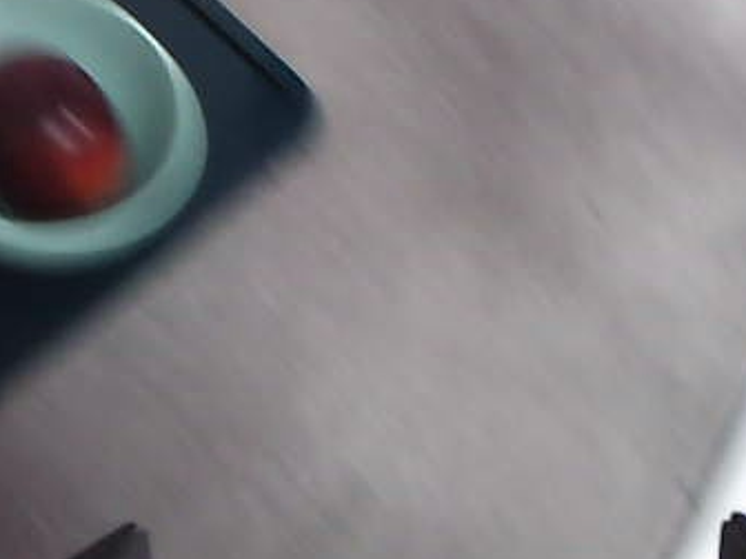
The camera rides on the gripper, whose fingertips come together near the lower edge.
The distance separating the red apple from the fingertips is 311 mm.
